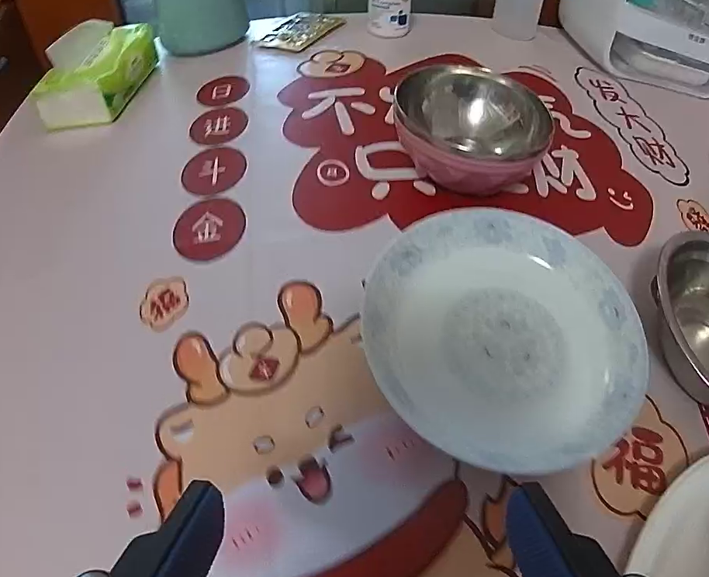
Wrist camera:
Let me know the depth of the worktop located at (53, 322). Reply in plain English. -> From the viewpoint of this photo, the worktop located at (53, 322) is 294 mm away.
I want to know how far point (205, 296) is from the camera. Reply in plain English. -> As far as I can tell, point (205, 296) is 306 mm from the camera.
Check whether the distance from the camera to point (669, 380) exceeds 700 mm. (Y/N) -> N.
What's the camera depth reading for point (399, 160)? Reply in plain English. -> The photo places point (399, 160) at a depth of 388 mm.
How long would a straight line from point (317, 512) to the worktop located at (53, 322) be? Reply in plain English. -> The direct distance between point (317, 512) and the worktop located at (53, 322) works out to 230 mm.
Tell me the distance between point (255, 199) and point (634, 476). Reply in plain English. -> As the crow flies, point (255, 199) to point (634, 476) is 328 mm.
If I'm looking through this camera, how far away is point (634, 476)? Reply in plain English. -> Point (634, 476) is at a depth of 236 mm.
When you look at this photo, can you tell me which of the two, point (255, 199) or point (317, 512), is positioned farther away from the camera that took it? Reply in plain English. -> Between point (317, 512) and point (255, 199), the one that lies farther from the camera is point (255, 199).
